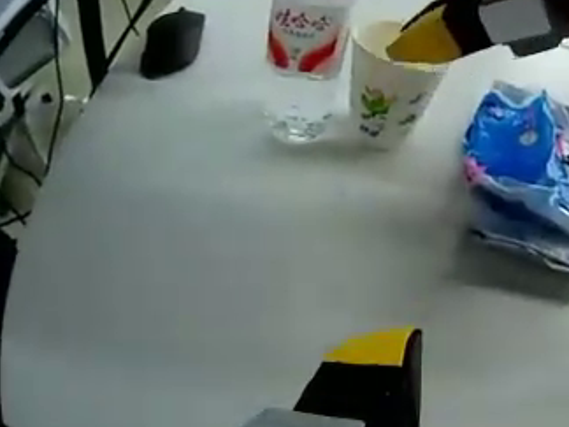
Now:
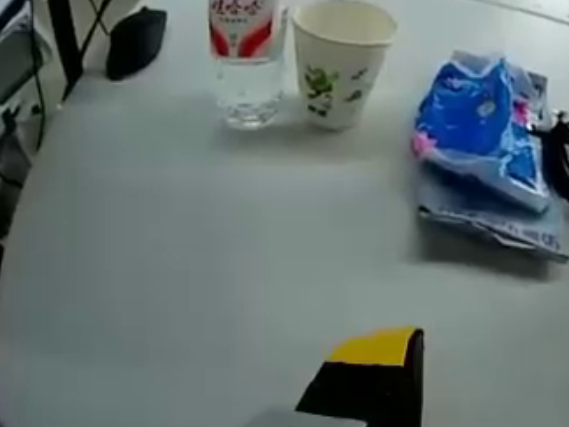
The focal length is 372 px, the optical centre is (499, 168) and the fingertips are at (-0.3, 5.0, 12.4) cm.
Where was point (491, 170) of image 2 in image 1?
[541, 198]
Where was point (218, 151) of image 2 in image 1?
[261, 162]
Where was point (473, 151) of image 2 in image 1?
[522, 179]
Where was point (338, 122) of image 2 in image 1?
[388, 143]
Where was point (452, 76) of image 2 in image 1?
[494, 105]
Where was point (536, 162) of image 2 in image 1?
out of view
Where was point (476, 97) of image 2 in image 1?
[518, 126]
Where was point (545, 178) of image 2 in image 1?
out of view
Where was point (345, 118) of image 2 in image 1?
[396, 140]
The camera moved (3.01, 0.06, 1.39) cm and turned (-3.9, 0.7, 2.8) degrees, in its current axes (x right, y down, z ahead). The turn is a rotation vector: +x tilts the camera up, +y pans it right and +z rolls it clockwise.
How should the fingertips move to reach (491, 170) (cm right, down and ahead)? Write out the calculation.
Match in image 1: (541, 198)
Lens distortion: small
With the camera's turn undone = (541, 198) rotated by (3.9, -0.7, -2.8) degrees = (537, 171)
Parallax in x = 537 − 491 = 46 px
Pixels from centre = 537 − 499 = 38 px
Depth = (focal length × move right − pixels from centre × move ahead) / parallax = (372 × 3.01 − 38 × 1.39) / 46 = (1119.72 − 52.82) / 46 = 1066.9 / 46 = 23.2 cm
Right of the camera = (x − centre x) × depth / focal length = (491 − 499) × 23.2 / 372 = -0.5 cm
Down from the camera = (y − centre y) × depth / focal length = (170 − 168) × 23.2 / 372 = 0.1 cm
From the fingertips = (right, down, depth) − fingertips = (-0.5, 0.1, 23.2) − (-0.3, 5.0, 12.4) = (-0.2, -4.9, 10.8) cm
Is that point where the fingertips would close? no
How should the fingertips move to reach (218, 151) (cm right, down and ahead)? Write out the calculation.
Match in image 1: (261, 162)
Lens distortion: too large to triangulate
Depth ≈ 20.1 cm
Right of the camera ≈ -19.2 cm
Down from the camera ≈ -1.1 cm
From the fingertips = (right, down, depth) − fingertips = (-19.2, -1.1, 20.1) − (-0.3, 5.0, 12.4) = (-18.9, -6.1, 7.7) cm
Is that point where the fingertips would close? no
